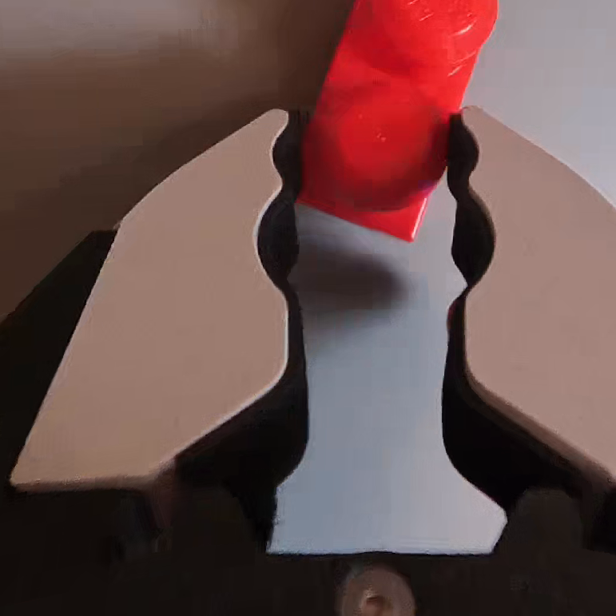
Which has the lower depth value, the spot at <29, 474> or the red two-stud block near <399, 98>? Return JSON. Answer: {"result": "spot at <29, 474>"}
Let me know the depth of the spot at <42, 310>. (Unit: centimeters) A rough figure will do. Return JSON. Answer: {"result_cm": 9}
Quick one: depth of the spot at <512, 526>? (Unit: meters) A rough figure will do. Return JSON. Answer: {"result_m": 0.06}
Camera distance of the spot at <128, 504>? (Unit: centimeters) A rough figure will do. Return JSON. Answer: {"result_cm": 7}
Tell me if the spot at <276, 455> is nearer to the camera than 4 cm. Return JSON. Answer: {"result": false}
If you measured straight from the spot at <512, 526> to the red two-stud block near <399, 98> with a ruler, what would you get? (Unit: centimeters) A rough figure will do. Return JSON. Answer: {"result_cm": 8}
